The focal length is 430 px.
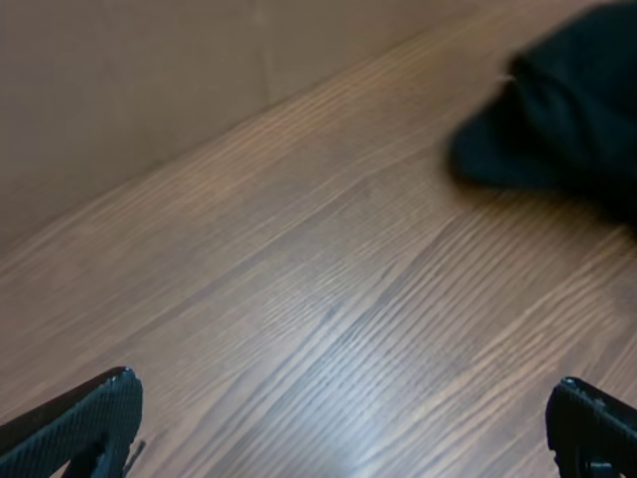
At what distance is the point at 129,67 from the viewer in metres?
0.390

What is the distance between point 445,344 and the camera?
1.318 ft

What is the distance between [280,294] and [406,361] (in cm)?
13.7

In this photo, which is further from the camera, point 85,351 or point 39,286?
point 39,286

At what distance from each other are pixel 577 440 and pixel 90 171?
0.479m

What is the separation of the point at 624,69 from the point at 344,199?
28.7 cm

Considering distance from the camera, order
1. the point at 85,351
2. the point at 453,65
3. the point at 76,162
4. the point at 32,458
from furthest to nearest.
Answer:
the point at 453,65, the point at 76,162, the point at 85,351, the point at 32,458

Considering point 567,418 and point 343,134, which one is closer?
point 567,418

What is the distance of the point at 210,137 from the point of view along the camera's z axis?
0.521m

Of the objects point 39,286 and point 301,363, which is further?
point 39,286

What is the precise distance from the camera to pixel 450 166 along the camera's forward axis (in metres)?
0.500

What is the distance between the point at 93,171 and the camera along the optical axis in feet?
1.494

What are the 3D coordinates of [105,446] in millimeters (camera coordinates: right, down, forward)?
(-41, 40, 86)

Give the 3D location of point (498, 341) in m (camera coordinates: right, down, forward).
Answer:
(0.173, 0.099, 0.402)

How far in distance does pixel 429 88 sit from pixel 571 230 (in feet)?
0.832

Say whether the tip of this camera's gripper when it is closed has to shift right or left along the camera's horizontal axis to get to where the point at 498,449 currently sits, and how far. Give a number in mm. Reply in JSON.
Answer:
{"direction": "right", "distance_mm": 149}

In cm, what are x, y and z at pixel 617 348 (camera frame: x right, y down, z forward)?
(29.0, 10.6, 39.6)

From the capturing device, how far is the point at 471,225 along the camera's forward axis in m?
0.462

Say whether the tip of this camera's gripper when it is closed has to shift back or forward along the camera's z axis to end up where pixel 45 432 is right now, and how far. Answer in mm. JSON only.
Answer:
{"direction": "back", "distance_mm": 26}

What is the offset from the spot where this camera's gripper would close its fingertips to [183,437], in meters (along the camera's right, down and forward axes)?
(-0.118, 0.133, 0.274)

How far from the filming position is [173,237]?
1.510 feet

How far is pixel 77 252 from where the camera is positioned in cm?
45.2

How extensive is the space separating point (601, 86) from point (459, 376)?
289mm

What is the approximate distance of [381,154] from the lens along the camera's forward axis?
20.04 inches

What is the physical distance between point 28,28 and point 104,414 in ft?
1.127

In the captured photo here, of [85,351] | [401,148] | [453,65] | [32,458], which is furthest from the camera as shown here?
[453,65]

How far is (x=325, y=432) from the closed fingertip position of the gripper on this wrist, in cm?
30.3
